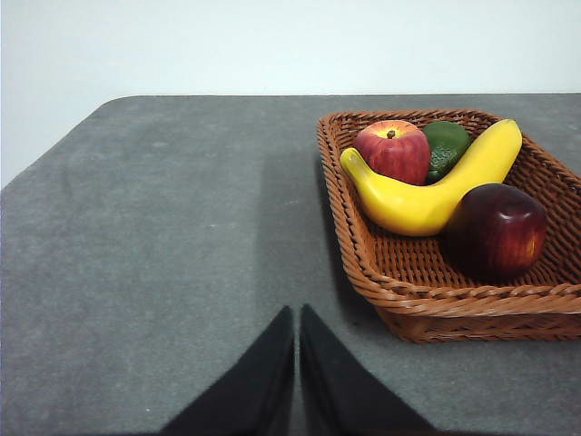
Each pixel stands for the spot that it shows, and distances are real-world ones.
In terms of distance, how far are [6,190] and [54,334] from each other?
0.226 metres

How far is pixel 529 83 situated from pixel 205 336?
0.712 metres

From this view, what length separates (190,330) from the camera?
266 millimetres

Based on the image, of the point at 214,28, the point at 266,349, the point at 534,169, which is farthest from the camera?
the point at 214,28

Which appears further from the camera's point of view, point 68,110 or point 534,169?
point 68,110

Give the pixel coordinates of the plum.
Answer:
(498,228)

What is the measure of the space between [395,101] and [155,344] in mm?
555

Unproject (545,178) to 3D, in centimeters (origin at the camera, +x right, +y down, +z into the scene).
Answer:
(20.3, -3.3, 34.1)

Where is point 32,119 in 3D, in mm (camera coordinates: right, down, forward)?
(-445, -166, 695)

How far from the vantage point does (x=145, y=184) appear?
0.425 m

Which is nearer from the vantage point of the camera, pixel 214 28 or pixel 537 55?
pixel 214 28

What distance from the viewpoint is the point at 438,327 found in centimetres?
23.4

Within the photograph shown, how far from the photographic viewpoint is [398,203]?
306 millimetres

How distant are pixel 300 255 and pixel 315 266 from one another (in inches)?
0.70

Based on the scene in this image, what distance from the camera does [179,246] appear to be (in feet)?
1.113

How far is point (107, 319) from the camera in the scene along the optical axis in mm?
273

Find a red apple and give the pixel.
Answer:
(392, 150)

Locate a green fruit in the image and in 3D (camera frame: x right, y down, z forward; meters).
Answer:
(448,144), at (0.138, -0.068, 0.380)

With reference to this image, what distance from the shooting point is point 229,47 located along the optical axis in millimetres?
648

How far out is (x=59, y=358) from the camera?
0.247 meters

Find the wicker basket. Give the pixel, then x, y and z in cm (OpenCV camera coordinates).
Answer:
[413, 289], at (5.9, 3.6, 21.0)

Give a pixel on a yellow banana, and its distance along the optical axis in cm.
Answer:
(434, 186), 32.7 cm
